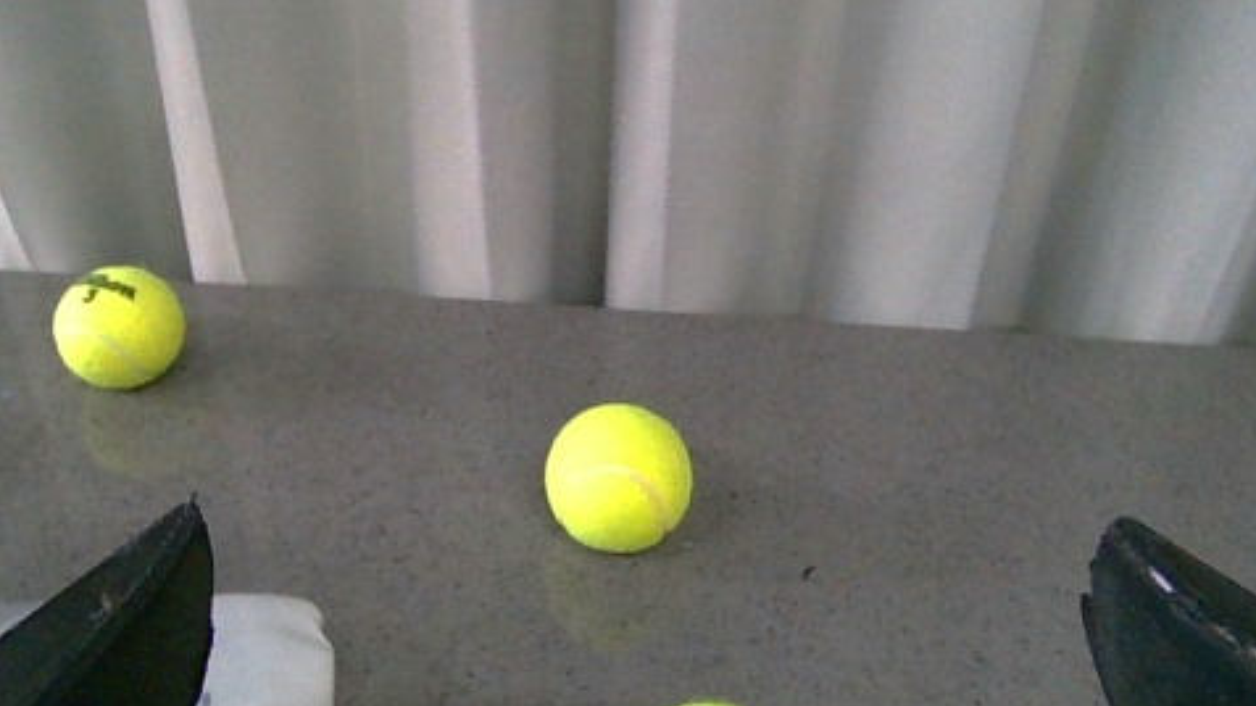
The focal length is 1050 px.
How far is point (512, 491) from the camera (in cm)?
52.8
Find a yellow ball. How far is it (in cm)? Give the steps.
Pixel: (119, 325)
Opposite edges: (119, 267), (119, 388)
Apparent size = 388 − 267 = 121 px
Real size ≈ 6.8 cm
Distance = focal length × real size ÷ apparent size = 1050 × 6.8 ÷ 121 = 59.0 cm
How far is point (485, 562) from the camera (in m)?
0.485
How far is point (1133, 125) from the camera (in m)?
0.621
